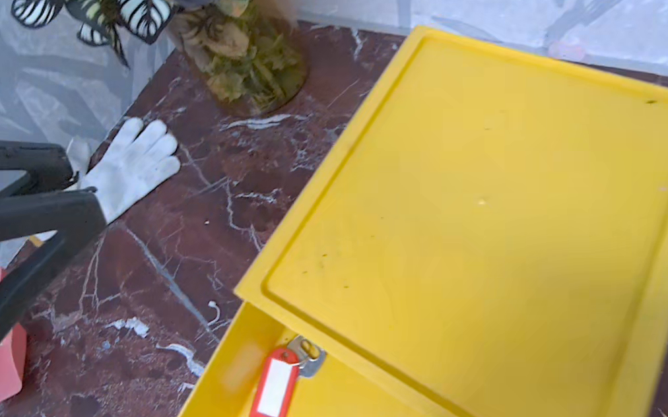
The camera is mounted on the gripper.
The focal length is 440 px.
Prompt: distance camera the spot at pixel (408, 332)
(Unit: mm) A rough figure will do. Number only.
Response: 205

Prompt: Camera-to-spot at pixel (169, 204) range in mm? A rough figure will do. Number only.
Response: 575

Prompt: Looking at this photo, is the spot at pixel (634, 37) farther from the camera than the spot at pixel (351, 406)?
Response: yep

Prompt: Order the spot at pixel (219, 233) and the spot at pixel (297, 409) by distance to the camera: which is closest?
Response: spot at pixel (297, 409)

